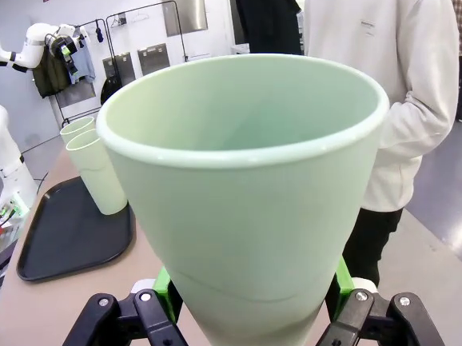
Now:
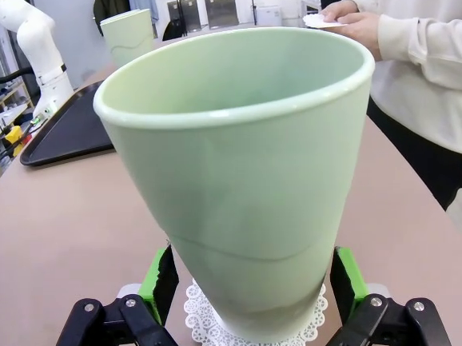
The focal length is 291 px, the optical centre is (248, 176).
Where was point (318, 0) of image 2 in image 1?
[247, 46]
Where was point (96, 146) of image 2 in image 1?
[88, 263]
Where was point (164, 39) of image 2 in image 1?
[102, 97]
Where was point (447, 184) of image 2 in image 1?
[377, 234]
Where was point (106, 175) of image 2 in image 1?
[106, 290]
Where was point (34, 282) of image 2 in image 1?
out of view
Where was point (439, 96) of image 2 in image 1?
hidden
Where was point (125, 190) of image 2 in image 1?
hidden
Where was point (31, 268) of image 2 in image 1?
out of view
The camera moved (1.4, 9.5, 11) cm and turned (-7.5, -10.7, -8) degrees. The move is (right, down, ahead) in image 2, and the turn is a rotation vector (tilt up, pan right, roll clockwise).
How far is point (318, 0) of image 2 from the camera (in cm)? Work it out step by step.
In image 1: (247, 46)
Lens distortion: too large to triangulate
Depth by eye ≈ 300.1 cm
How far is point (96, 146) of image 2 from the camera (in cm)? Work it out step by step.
In image 1: (88, 263)
Lens distortion: too large to triangulate
Depth by eye ≈ 36.4 cm
